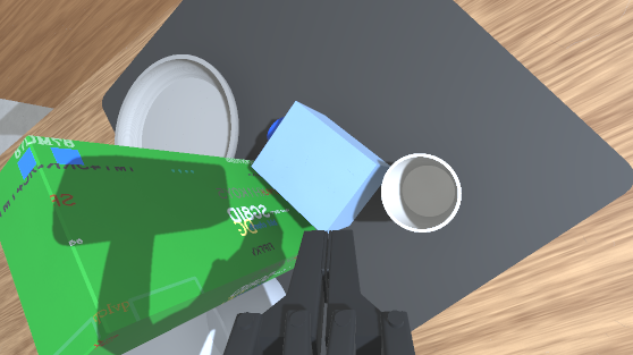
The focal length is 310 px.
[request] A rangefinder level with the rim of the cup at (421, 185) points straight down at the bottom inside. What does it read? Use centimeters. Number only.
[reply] 5.2
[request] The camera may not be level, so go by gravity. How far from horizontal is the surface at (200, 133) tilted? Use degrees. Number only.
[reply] 0
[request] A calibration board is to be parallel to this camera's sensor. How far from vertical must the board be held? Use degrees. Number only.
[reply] 64
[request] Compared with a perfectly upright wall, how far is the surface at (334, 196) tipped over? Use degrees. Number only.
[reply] 90
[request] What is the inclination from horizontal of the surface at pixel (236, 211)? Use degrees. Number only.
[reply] 90
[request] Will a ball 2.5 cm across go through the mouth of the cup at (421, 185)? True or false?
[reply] true
